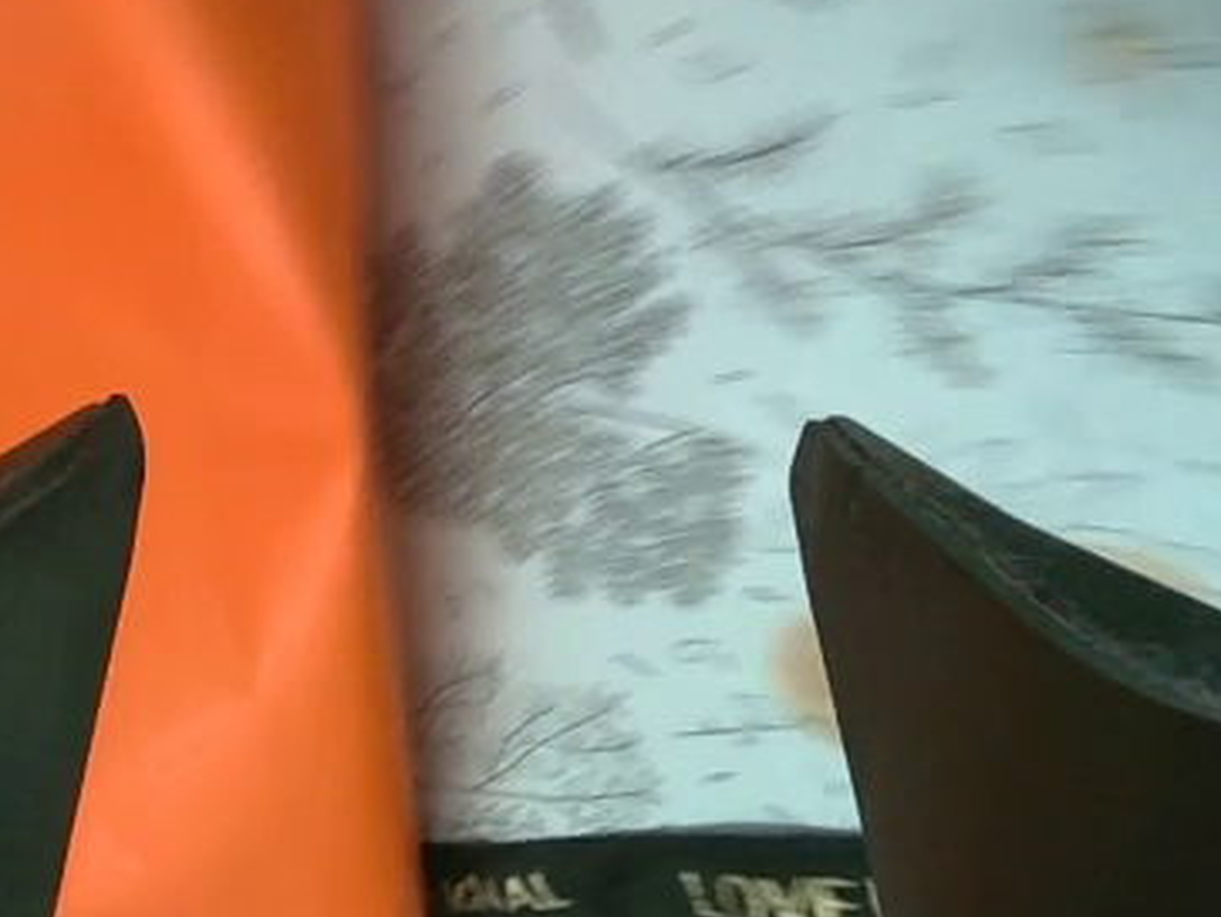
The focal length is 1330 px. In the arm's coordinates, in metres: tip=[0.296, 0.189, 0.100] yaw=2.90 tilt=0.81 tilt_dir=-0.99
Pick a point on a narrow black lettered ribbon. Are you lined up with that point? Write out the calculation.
Narrow black lettered ribbon: pixel (777, 901)
Going straight down, the gripper lands at: (800, 242)
Offset right in the picture ≈ 0.008 m
Offset up in the picture ≈ -0.135 m
Picture right, in the arm's axes = (cos(yaw), sin(yaw)) = (cos(2.90), sin(2.90)) = (-0.971, 0.239)
Picture up, in the arm's axes = (-sin(yaw), cos(yaw)) = (-0.239, -0.971)
Move = offset right × picture right + offset up × picture up = 0.008 × (-0.971, 0.239) + (-0.135) × (-0.239, -0.971) = (0.024, 0.133) m
Goal = tip + move = (0.296, 0.189) + (0.024, 0.133) = (0.320, 0.322) m
Distance to move = √(0.024² + 0.133²) = 0.135 m
Lined up (within 0.02 m)? 0.135 ≥ 0.02, so no
